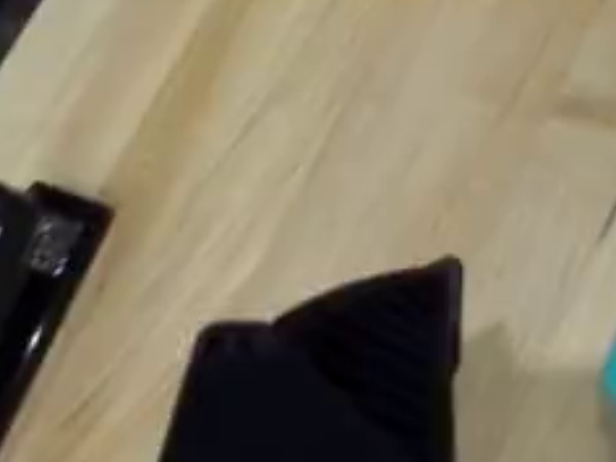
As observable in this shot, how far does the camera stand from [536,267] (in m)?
0.407

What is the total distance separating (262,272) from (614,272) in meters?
0.160

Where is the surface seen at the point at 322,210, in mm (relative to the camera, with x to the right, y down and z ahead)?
(7, -10, 446)

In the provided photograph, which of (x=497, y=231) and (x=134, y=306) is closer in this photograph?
(x=497, y=231)

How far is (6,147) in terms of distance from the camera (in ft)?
1.664

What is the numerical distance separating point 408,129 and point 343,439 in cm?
31.4

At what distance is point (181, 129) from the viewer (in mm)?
480

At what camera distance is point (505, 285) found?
0.409 metres

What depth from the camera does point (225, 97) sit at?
477mm

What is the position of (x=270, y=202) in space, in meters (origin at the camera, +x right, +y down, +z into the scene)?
(-0.017, -0.014, 0.454)

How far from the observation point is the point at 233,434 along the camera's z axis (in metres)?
0.146

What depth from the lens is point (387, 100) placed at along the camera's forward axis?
45.1 centimetres

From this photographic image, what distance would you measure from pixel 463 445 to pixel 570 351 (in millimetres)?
60

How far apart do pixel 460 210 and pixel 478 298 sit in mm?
42

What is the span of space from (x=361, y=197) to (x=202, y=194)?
78 mm

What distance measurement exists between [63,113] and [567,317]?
272 mm

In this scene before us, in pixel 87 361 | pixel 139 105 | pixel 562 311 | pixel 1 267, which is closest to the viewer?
pixel 562 311

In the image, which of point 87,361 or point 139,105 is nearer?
point 87,361

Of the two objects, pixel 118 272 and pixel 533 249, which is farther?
pixel 118 272

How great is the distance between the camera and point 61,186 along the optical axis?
49.1 cm

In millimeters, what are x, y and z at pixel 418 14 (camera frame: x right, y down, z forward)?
(54, -105, 458)

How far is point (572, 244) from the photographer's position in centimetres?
40.5

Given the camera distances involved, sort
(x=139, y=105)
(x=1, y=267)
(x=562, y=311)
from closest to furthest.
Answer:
(x=562, y=311) → (x=1, y=267) → (x=139, y=105)
